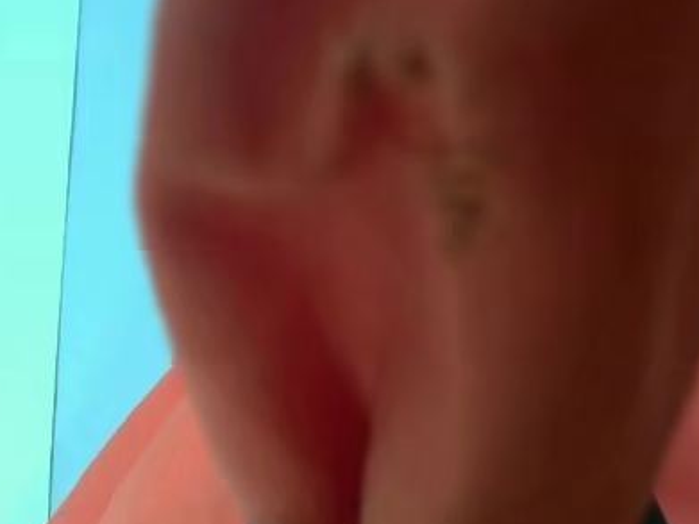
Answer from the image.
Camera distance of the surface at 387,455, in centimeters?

7.1 cm

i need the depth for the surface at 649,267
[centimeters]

8.1 cm

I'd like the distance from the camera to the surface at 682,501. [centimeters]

19.7 cm

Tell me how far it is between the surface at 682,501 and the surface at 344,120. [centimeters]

16.4 cm

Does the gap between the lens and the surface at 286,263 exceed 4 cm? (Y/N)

Y

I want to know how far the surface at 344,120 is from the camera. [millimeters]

90 mm

